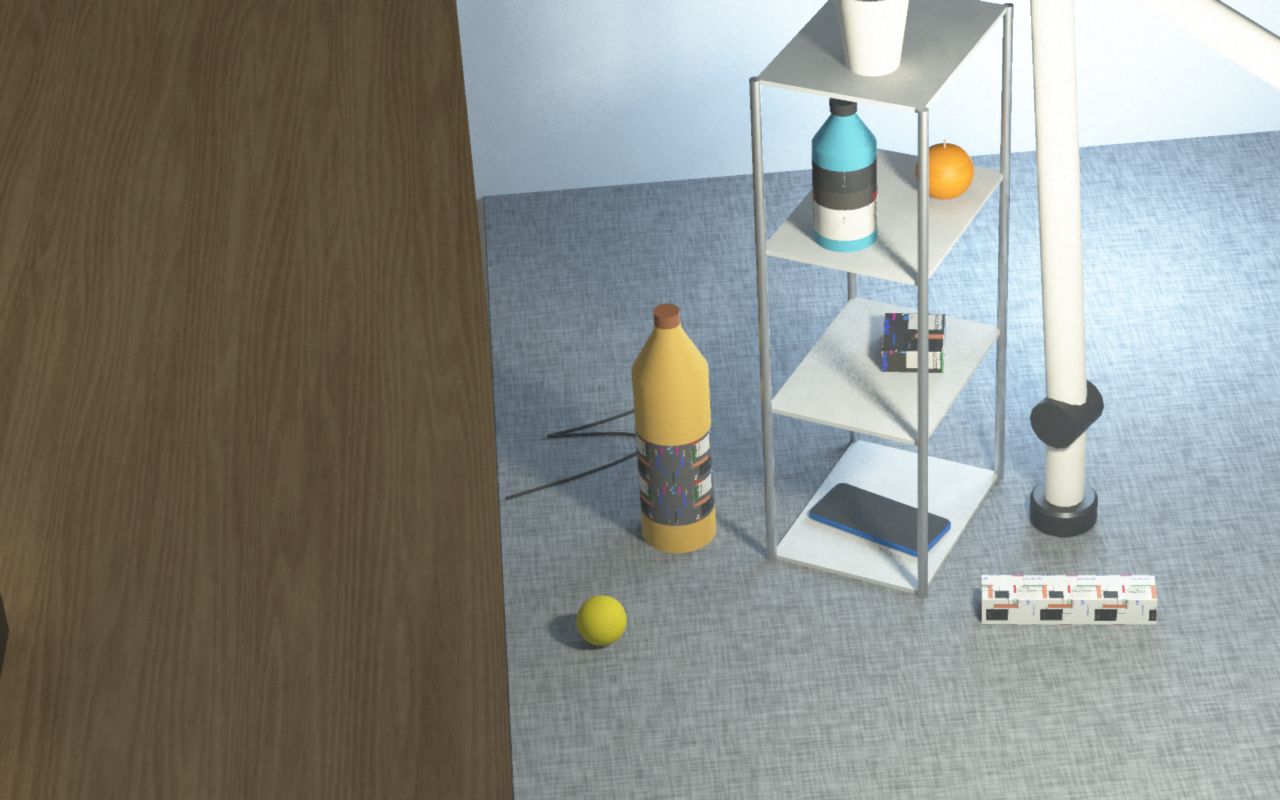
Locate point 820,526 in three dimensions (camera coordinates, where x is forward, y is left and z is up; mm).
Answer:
(3384, -214, -150)

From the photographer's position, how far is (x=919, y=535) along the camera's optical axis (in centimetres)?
322.0

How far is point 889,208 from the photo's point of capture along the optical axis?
3.167m

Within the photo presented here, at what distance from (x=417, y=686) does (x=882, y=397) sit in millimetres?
1428

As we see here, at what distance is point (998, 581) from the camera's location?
322.9 centimetres

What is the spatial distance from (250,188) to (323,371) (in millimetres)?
713

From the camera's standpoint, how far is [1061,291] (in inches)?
125.32

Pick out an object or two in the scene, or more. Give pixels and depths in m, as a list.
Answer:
- box [905, 343]: 3.268 m
- ball [601, 620]: 3.195 m

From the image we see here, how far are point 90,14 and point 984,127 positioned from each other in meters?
2.979

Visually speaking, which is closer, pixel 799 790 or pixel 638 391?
pixel 799 790

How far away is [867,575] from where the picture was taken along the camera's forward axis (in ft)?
10.833

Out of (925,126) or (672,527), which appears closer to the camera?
(925,126)

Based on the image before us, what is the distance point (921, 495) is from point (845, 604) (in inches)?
6.72

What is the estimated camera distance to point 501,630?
454.0cm

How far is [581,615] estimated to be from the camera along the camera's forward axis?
320.7cm

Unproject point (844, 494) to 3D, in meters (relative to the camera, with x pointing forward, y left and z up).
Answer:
(3.420, -0.245, -0.113)

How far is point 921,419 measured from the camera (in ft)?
10.267
